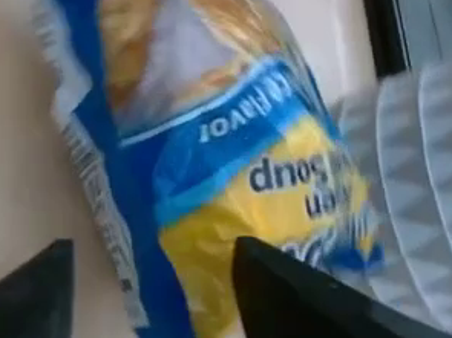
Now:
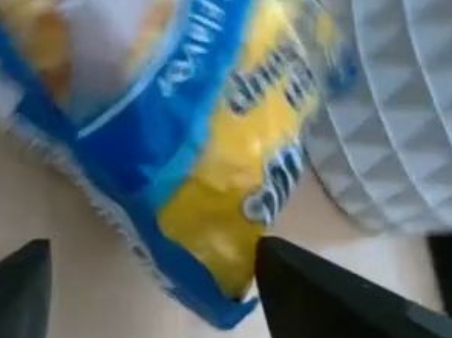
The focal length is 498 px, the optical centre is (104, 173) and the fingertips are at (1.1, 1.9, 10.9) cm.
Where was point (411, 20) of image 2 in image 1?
[427, 148]
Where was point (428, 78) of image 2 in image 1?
[438, 200]
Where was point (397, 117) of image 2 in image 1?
[408, 228]
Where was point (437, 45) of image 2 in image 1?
[449, 173]
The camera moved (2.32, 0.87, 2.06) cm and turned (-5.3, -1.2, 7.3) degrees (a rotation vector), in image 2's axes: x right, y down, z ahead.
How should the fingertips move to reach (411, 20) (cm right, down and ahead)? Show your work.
Match in image 1: (427, 148)
Lens distortion: small
Corrected for the turn = (427, 148) rotated by (5.3, 1.2, -7.3) degrees = (437, 58)
Disparity in y = 58 - 20 = 38 px
Pixels from centre = 58 - 173 = -115 px
Depth = (focal length · move down - pixels from centre · move ahead) / disparity = (498 · 0.87 - (-115) · 2.06) / 38 = (433.26 - (-236.9)) / 38 = 670.16 / 38 = 17.6 cm
Right of the camera ≈ 11.0 cm
Down from the camera ≈ -5.5 cm
Offset = (right, down, depth) - fingertips = (11.0, -5.5, 17.6) - (1.1, 1.9, 10.9) = (9.9, -7.4, 6.7) cm
Is that point where the fingertips would close? no
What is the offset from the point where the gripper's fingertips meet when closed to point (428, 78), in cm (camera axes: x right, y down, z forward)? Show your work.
Match in image 1: (438, 200)
Lens distortion: small
Corrected for the turn = (438, 200) rotated by (5.3, 1.2, -7.3) degrees = (452, 110)
Disparity in y = 110 - 78 = 32 px
Pixels from centre = 110 - 173 = -63 px
Depth = (focal length · move down - pixels from centre · move ahead) / disparity = (498 · 0.87 - (-63) · 2.06) / 32 = (433.26 - (-129.78)) / 32 = 563.04 / 32 = 17.6 cm
Right of the camera ≈ 11.6 cm
Down from the camera ≈ -3.4 cm
Offset = (right, down, depth) - fingertips = (11.6, -3.4, 17.6) - (1.1, 1.9, 10.9) = (10.5, -5.3, 6.7) cm
Is that point where the fingertips would close? no
